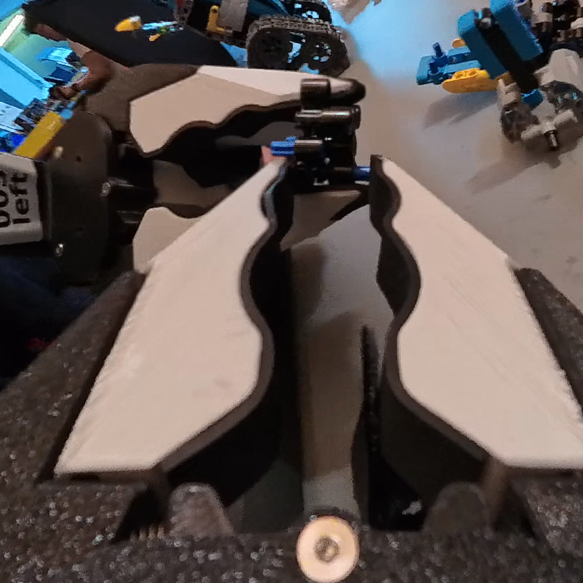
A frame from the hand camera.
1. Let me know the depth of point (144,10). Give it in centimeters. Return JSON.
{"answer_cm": 136.5}
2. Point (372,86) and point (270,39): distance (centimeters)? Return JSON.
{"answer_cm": 12.1}
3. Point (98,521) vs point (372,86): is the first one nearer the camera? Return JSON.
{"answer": true}
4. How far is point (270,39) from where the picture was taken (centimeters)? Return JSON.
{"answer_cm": 46.0}
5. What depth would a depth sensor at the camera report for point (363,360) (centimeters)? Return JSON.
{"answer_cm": 25.5}
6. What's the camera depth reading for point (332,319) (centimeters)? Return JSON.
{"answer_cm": 29.0}
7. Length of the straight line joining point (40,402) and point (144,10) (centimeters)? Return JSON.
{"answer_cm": 155.6}
